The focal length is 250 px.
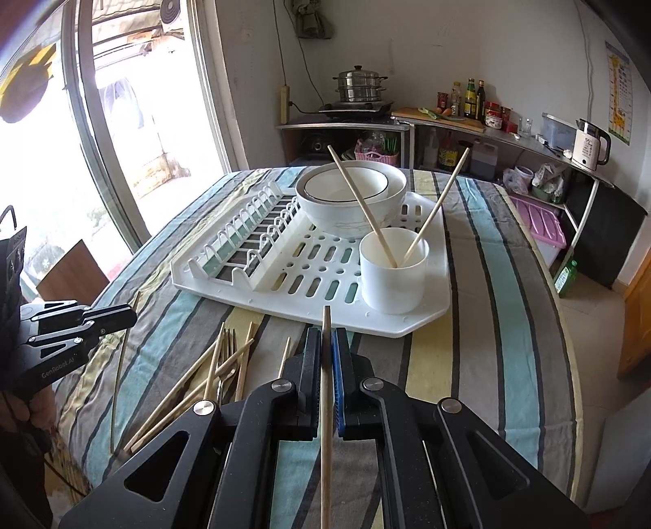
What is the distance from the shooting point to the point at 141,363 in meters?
0.24

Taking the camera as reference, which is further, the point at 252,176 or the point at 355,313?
the point at 252,176

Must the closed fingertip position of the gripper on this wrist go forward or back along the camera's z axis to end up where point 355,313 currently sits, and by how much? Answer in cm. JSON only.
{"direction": "forward", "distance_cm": 12.2}

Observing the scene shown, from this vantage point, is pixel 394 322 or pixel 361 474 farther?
pixel 394 322

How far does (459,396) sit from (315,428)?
0.596ft

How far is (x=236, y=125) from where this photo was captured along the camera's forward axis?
1037 millimetres

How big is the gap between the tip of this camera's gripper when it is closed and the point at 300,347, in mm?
121

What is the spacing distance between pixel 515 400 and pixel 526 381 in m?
0.03

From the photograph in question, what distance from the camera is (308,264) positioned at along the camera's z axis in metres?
0.32

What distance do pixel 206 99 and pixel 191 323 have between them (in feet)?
3.95

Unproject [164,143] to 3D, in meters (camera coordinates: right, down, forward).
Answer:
(-2.283, -1.872, 2.714)

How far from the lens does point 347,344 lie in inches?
4.10

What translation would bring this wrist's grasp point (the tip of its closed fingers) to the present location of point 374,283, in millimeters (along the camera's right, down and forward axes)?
(46, -27, 100)

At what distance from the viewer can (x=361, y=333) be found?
0.808 feet

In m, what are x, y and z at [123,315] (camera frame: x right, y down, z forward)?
(-0.174, 0.037, 0.164)

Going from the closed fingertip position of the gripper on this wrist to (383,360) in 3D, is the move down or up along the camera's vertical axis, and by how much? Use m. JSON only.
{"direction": "down", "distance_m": 0.046}

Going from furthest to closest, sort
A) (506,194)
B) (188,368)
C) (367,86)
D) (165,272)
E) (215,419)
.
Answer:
(367,86) > (506,194) > (165,272) > (188,368) > (215,419)

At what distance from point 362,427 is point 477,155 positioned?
60.42 inches

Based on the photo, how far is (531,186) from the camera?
1023 mm

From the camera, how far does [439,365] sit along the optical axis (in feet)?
0.69

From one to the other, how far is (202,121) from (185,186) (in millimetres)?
2024

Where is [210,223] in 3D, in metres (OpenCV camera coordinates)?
(-0.207, -0.091, 0.423)

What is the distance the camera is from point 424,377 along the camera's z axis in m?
0.20

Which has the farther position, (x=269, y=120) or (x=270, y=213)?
(x=269, y=120)

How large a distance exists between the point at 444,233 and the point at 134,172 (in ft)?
12.34

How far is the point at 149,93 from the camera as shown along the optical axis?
5.353 ft

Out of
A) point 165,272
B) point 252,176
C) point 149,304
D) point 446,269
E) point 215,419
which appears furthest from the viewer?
point 252,176
